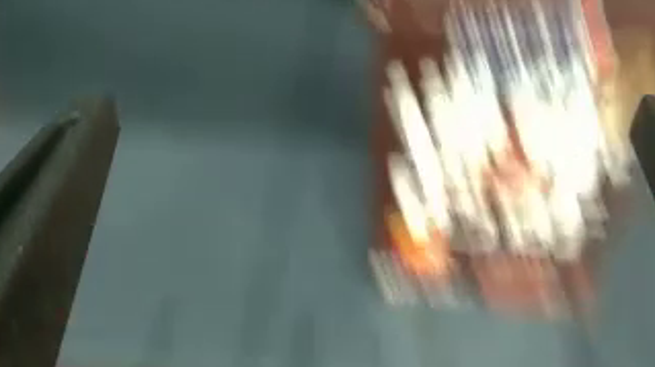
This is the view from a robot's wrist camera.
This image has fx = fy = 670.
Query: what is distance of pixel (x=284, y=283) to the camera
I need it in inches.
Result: ~11.6 inches
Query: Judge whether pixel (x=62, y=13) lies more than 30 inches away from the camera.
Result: no
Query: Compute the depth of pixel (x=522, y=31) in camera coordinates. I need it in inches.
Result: ~7.3 inches
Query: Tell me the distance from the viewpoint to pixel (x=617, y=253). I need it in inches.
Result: ~11.6 inches
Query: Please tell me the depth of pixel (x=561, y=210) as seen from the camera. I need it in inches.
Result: ~9.2 inches
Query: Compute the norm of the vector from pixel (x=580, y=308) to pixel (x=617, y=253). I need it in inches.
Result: ~1.4 inches
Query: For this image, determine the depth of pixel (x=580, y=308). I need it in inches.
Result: ~10.9 inches
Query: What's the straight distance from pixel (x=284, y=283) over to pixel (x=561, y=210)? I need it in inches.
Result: ~4.8 inches
